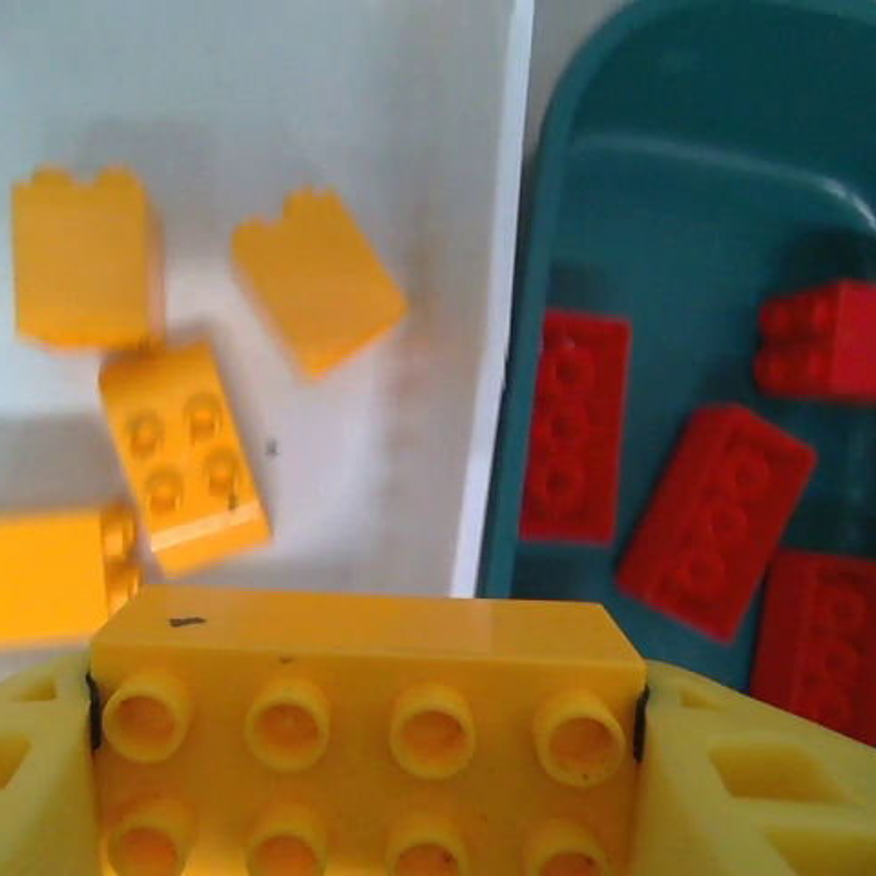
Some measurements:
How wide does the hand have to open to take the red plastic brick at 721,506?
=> Maybe 3.8 cm.
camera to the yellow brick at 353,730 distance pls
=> 7.5 cm.
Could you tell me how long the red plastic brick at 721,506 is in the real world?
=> Somewhere around 6.5 cm.
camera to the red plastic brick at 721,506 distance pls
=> About 21.5 cm.
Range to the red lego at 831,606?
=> Around 22.4 cm.
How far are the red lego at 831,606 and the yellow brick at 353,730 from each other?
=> 21.2 cm or so.
